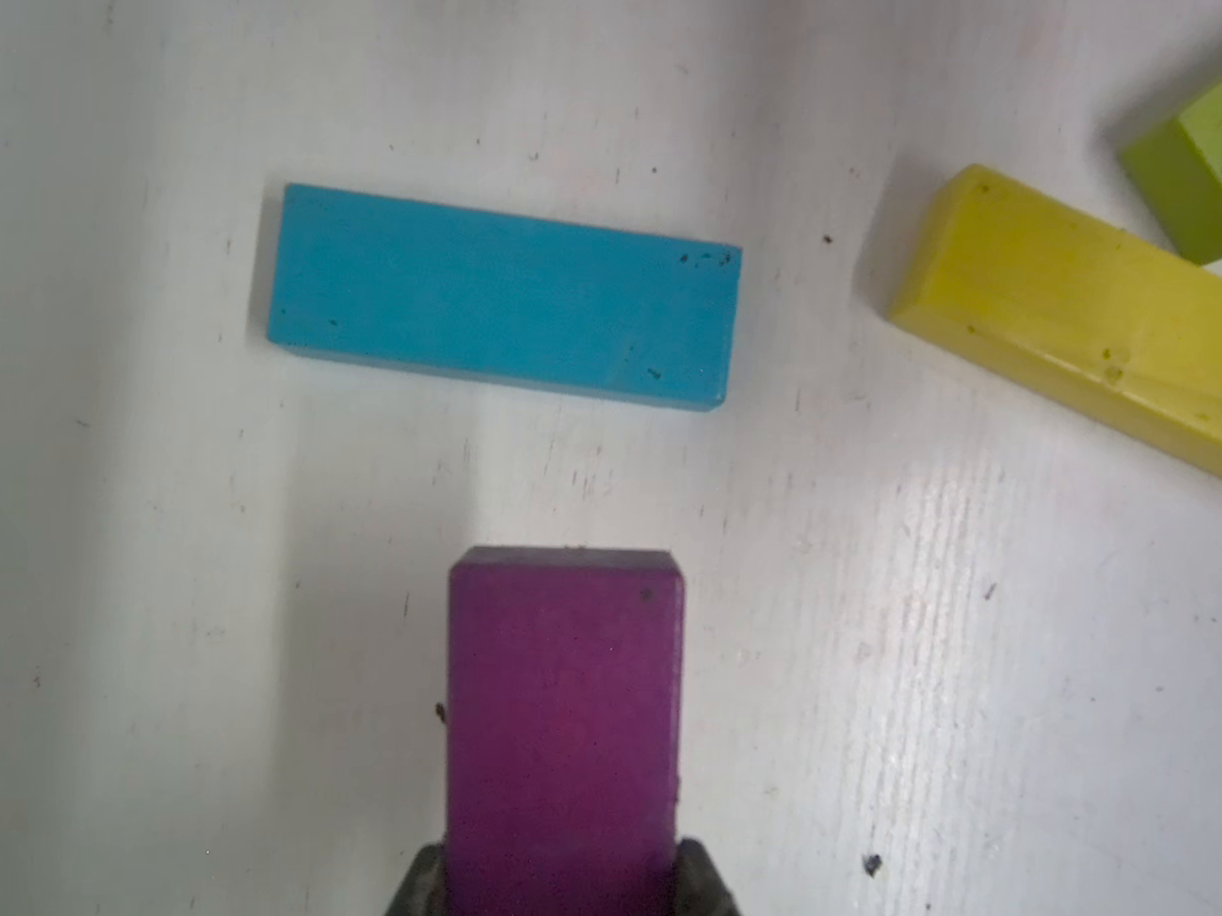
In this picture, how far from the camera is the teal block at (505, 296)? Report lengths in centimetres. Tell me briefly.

Its depth is about 13.1 centimeters.

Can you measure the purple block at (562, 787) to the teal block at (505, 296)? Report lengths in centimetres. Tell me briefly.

Just about 8.5 centimeters.

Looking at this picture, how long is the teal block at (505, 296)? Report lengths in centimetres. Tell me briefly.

Looks like 9.0 centimeters.

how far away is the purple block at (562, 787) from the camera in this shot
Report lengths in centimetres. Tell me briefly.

Estimated at 8.3 centimeters.

